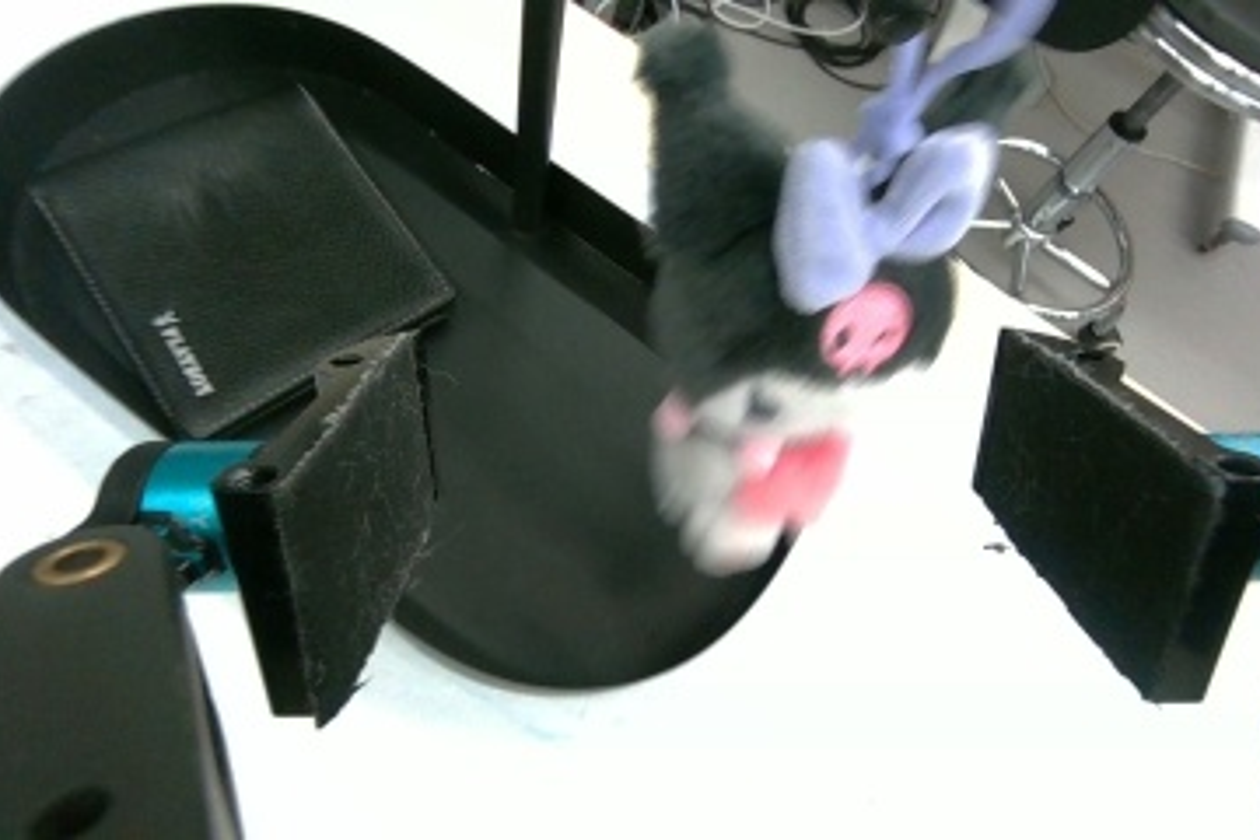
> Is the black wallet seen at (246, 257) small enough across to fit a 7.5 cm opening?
No
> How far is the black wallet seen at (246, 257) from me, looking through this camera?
25.1 cm
